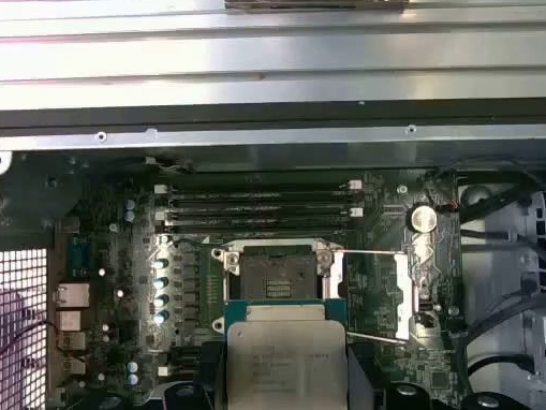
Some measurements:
Find the depth of the spot at pixel <446, 121>. [millimeters] Leave out the unit.
=> 189
Which sits closer to the camera, the spot at pixel <399, 106> or the spot at pixel <348, 170>, in this frame?
=> spot at pixel <399, 106>
How far is the spot at pixel <446, 121> away from the spot at pixel <143, 131>? [millimeters] Leave out the unit.
=> 135
Taking the spot at pixel <143, 131> as the closer one, how much farther is the spot at pixel <506, 9>? [millimeters] Leave out the unit.
=> 180
How far do you reckon the spot at pixel <399, 106> is from the spot at pixel <348, 170>? [millimeters] Leave out the unit.
=> 149
